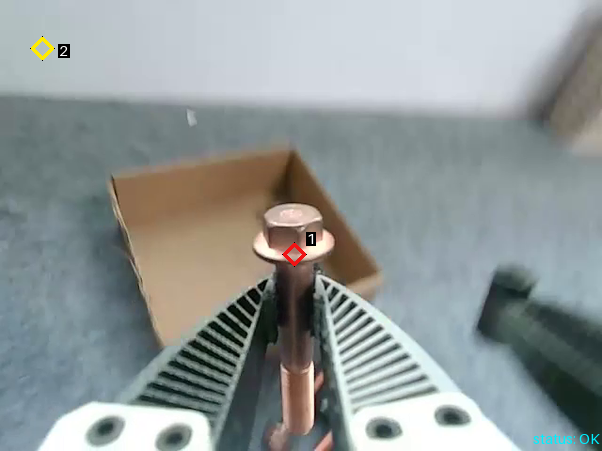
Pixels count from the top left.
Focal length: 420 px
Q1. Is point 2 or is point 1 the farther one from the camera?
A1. point 2

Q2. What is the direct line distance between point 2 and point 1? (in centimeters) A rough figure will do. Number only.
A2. 41

